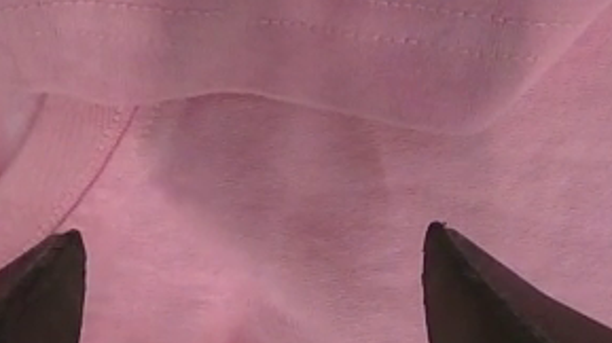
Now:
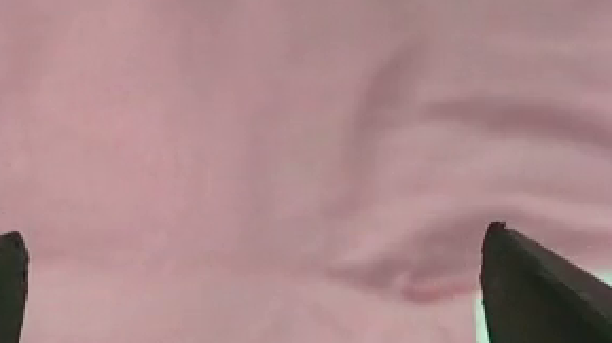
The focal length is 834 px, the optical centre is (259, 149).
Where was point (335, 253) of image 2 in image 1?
out of view
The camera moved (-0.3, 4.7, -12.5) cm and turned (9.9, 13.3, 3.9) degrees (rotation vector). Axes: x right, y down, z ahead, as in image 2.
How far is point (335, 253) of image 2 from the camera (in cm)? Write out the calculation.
In image 1: out of view, so can't triangulate
Depth ≈ 31.7 cm
